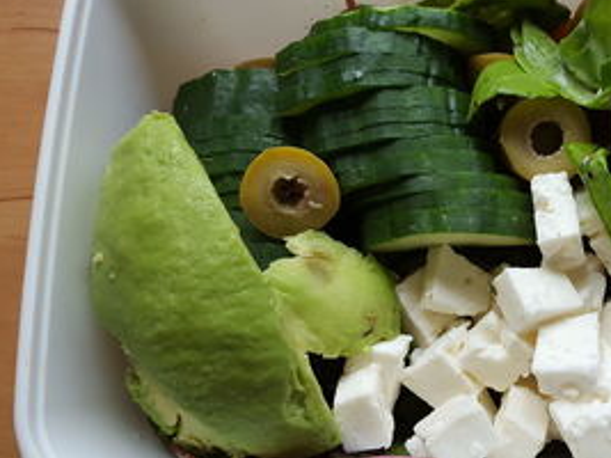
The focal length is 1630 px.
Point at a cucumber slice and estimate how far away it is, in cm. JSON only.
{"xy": [360, 79], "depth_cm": 33.9}
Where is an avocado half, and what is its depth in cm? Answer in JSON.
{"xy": [209, 310], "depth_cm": 31.0}
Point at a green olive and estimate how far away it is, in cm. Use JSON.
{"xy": [289, 191], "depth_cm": 33.8}
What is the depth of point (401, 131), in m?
0.337
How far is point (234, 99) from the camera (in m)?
0.354
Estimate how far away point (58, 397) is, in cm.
32.1
